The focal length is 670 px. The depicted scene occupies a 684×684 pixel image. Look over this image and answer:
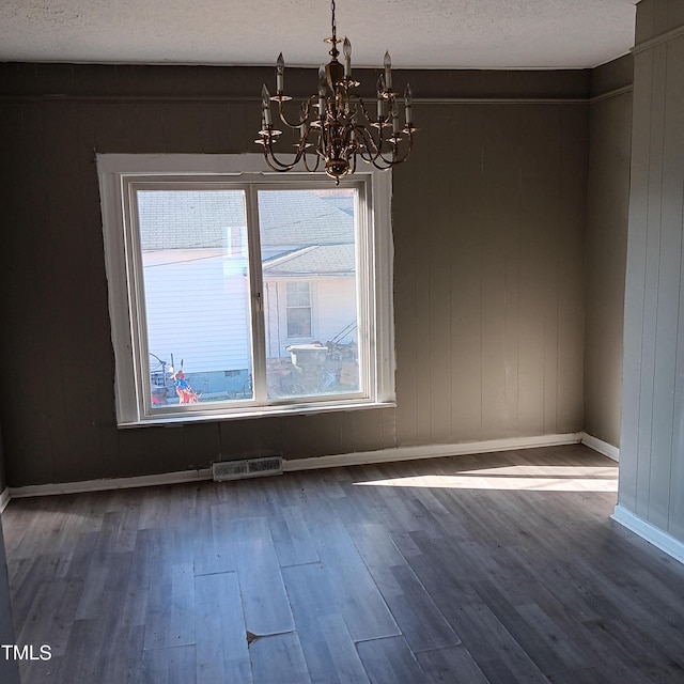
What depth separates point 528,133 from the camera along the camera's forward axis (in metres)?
4.57

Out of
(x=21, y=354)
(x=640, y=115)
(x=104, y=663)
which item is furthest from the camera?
(x=21, y=354)

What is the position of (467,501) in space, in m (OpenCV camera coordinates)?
(0.73, 0.93, 3.93)

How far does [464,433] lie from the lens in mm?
4777

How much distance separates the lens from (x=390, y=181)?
440 cm

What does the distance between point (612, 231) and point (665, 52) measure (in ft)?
5.07

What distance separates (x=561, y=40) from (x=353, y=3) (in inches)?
55.7

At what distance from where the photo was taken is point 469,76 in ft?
14.6

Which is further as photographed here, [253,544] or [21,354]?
[21,354]

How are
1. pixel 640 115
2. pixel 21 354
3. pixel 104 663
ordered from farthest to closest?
pixel 21 354 → pixel 640 115 → pixel 104 663

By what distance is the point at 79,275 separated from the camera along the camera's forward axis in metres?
4.08

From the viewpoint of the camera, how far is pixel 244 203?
14.3ft

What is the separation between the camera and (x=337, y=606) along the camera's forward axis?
285 cm

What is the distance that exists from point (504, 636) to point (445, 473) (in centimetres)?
182

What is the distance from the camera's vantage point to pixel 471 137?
14.8 ft

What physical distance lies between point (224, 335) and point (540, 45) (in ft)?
8.53

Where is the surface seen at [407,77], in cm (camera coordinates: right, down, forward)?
(42, -170, 434)

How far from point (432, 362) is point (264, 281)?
1.27 metres

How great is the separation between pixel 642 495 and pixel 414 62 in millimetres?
2837

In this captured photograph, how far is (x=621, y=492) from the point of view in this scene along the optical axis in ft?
11.8

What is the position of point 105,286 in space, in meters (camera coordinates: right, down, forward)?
(-1.45, -0.34, 4.12)

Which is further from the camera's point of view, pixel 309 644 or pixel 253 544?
pixel 253 544

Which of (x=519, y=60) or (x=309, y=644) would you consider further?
(x=519, y=60)
